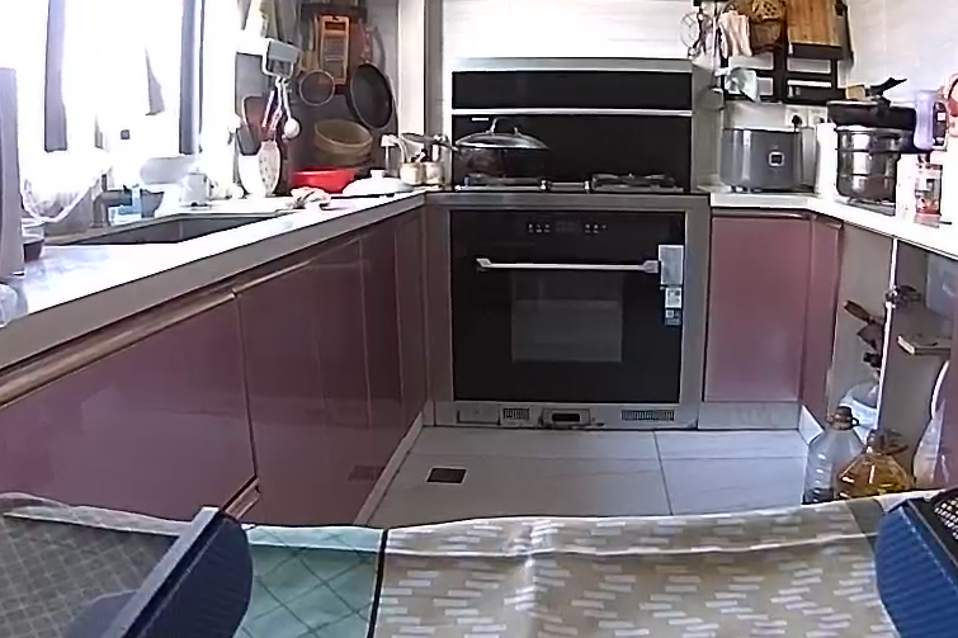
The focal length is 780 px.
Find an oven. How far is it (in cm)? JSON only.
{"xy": [567, 319], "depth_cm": 249.7}
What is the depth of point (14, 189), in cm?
73.1
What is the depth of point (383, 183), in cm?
241.1
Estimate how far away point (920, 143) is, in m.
1.98
